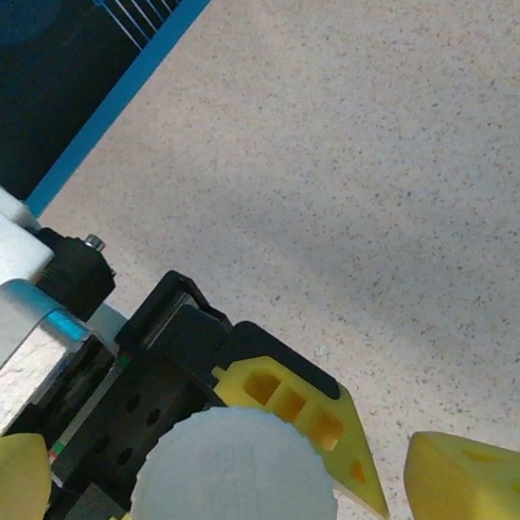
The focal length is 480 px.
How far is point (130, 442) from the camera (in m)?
0.159
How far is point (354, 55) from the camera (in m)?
0.494
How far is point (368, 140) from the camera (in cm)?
44.4
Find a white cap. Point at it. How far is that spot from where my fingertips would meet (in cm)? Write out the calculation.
Where the fingertips would meet: pixel (226, 457), depth ≈ 9.3 cm
White cap: pixel (234, 493), depth ≈ 9.1 cm
Forward = object depth - fingertip depth = 9.1 - 9.3 = -0.2 cm
Right of the fingertips ≈ 0.2 cm
Down from the fingertips ≈ 0.6 cm
Distance = √(forward² + right² + down²) = √((-0.2)² + 0.2² + 0.6²) = 0.7 cm
